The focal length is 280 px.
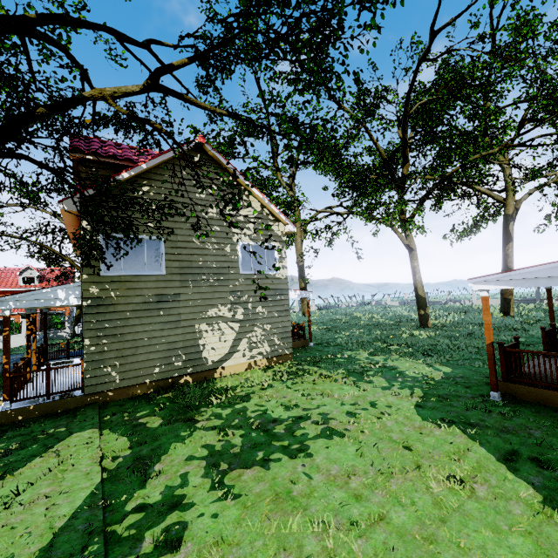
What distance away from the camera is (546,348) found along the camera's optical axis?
9.50 meters

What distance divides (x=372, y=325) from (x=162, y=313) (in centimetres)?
1817

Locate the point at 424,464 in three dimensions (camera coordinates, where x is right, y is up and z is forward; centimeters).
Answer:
(250, -320, 481)

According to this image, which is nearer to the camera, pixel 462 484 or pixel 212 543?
pixel 212 543

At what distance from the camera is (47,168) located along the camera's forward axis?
5.39 metres

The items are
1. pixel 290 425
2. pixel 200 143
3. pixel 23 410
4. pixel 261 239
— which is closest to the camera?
pixel 200 143

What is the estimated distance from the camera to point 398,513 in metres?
3.80

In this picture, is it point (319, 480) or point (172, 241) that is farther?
point (172, 241)

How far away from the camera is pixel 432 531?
348 cm

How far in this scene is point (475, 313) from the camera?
85.1 feet

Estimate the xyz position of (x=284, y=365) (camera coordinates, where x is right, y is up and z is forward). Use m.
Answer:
(0.25, -3.80, 12.21)

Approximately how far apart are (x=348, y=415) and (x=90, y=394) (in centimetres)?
786

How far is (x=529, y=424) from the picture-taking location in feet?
19.4

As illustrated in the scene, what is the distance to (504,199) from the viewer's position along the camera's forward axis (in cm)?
2312

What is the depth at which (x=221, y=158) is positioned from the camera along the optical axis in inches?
457

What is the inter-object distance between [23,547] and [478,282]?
10.1m

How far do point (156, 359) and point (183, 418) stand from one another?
10.9 ft

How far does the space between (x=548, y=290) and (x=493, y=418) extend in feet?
24.4

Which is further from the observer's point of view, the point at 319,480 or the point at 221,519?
the point at 319,480

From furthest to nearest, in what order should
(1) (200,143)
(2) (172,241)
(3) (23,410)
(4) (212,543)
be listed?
(2) (172,241) > (3) (23,410) > (1) (200,143) > (4) (212,543)

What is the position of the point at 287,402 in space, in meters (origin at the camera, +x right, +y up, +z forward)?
(0.24, -3.54, 8.00)

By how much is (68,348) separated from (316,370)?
43.0 feet

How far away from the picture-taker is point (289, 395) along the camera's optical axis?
336 inches
